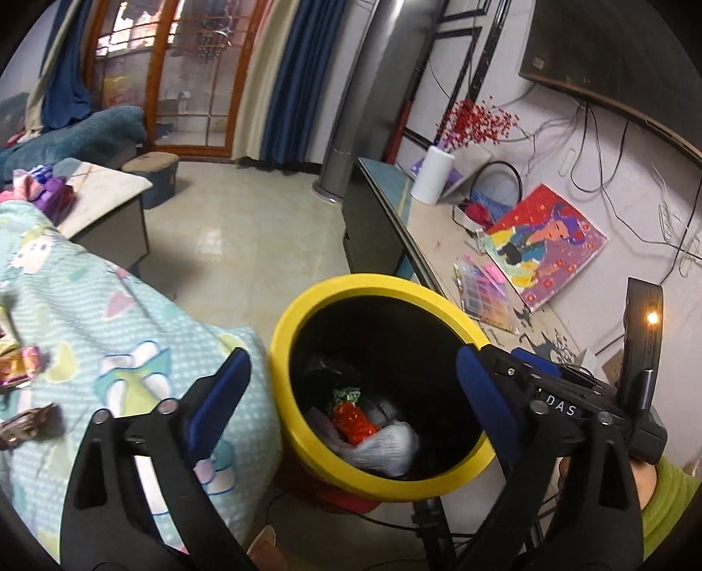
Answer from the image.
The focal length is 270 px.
- the surface at 377,288 distance from the surface at 328,107: 179 cm
- more distant: the surface at 163,220 or the surface at 226,86: the surface at 226,86
- the surface at 343,98 depth estimate: 135 cm
